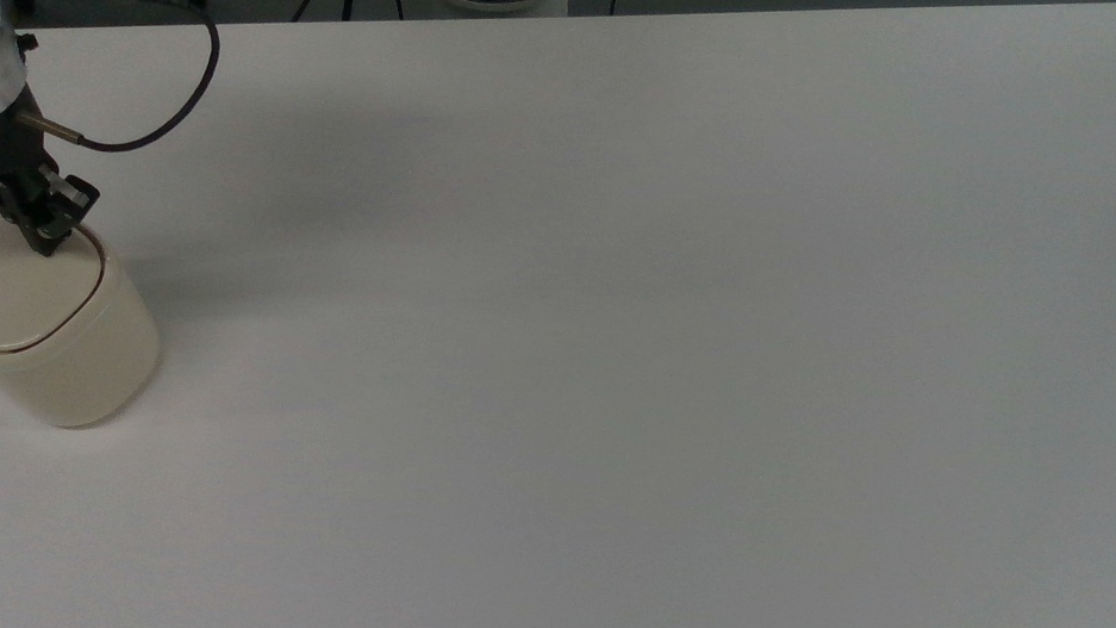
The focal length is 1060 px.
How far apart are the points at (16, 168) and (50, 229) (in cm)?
7.9
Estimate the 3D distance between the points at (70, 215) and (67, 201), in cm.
1.2
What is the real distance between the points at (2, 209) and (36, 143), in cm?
9.4
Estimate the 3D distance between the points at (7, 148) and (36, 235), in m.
0.12
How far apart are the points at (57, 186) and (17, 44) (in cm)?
10.5
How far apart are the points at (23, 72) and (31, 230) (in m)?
0.16
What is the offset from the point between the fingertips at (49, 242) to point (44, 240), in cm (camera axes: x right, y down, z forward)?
0.6, 0.1, -2.0
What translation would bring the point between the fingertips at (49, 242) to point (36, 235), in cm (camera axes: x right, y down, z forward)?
0.6, 0.0, -3.1
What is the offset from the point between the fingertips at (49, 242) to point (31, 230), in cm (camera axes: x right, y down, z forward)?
0.5, -0.3, -3.6
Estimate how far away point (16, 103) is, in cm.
65.4
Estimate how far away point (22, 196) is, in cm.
72.6
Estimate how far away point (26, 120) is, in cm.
66.7
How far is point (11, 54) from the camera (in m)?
0.62
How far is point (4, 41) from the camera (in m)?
0.61
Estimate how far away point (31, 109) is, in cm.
67.2
